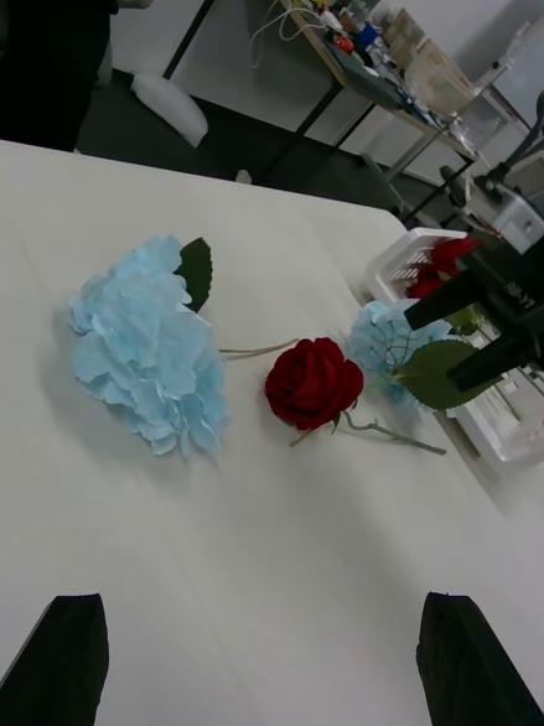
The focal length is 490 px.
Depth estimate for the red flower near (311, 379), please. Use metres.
0.443 meters.
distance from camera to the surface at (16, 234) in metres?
0.390 meters.
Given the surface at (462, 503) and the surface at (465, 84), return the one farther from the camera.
The surface at (465, 84).
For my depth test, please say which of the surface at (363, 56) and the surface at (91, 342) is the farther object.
The surface at (363, 56).
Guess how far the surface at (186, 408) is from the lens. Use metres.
0.338 meters.
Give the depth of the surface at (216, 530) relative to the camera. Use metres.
0.362 meters.
